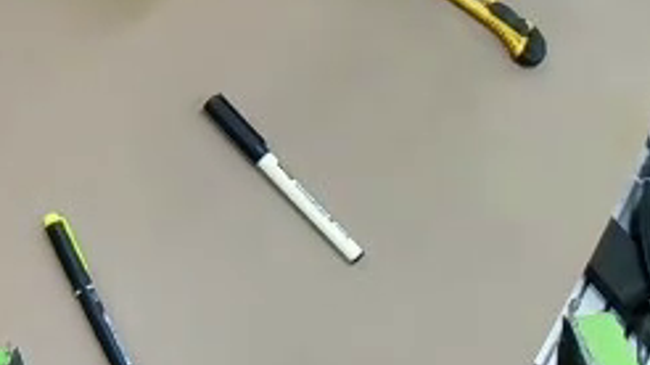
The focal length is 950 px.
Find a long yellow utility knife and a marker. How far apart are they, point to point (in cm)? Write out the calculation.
Long yellow utility knife: pixel (527, 48), depth ~ 71.3 cm
Marker: pixel (220, 115), depth ~ 60.3 cm
Gap across the image ~ 23.9 cm
Depth gap = 71.3 - 60.3 = 11.0 cm
Total distance = sqrt(gap across the image**2 + depth gap**2) = sqrt(23.9**2 + 11.0**2) = 26.3 cm
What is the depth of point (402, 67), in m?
0.680
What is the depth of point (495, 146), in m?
0.673
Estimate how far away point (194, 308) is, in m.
0.545
